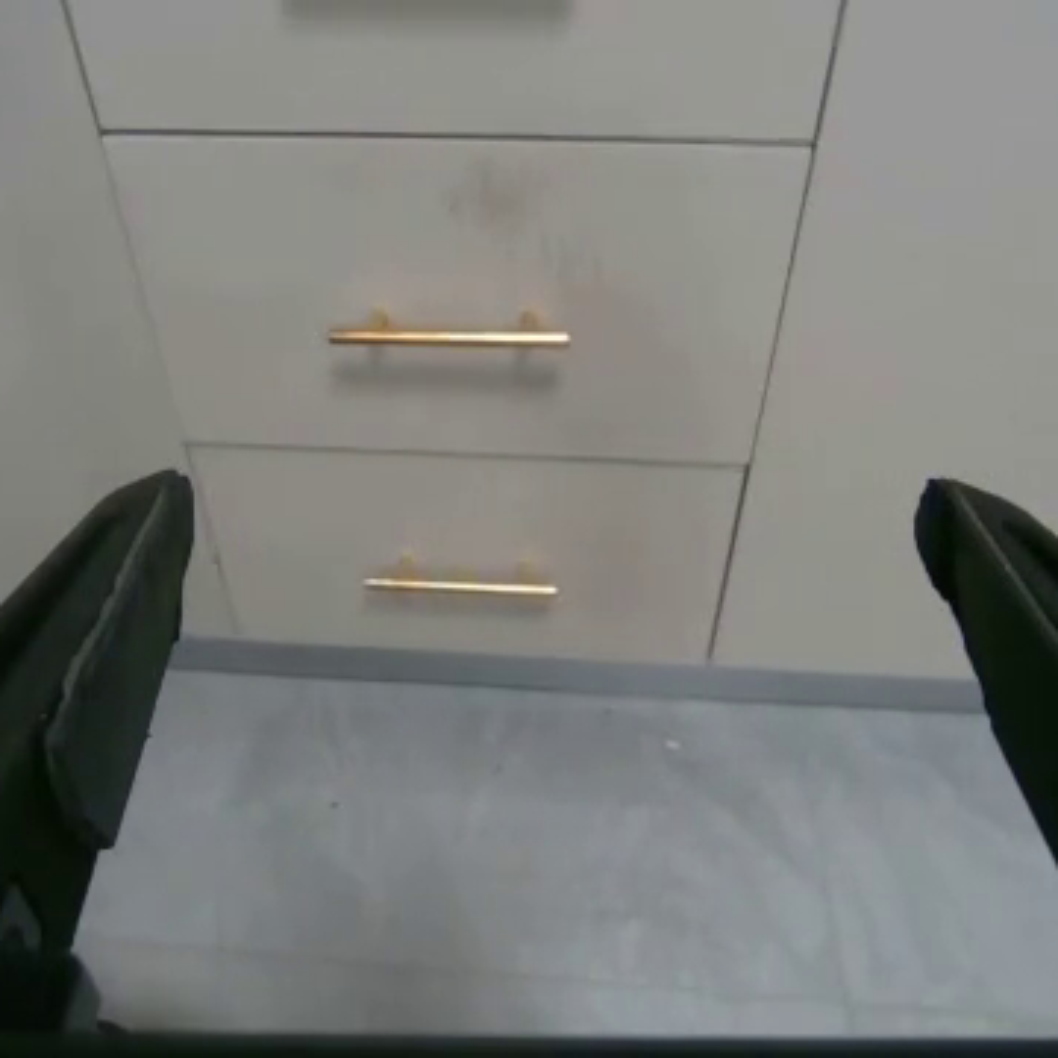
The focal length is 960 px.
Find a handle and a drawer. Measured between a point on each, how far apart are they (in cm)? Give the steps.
Handle: pixel (351, 336), depth ≈ 59.4 cm
Drawer: pixel (304, 233), depth ≈ 57.4 cm
Difference across the image ≈ 6.3 cm
Depth difference = 59.4 - 57.4 = 2.0 cm
Straight-line distance = √(difference across the image² + depth difference²) = √(6.3² + 2.0²) = 6.6 cm
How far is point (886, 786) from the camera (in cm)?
77.7
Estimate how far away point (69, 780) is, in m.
0.095
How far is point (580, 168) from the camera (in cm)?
53.7
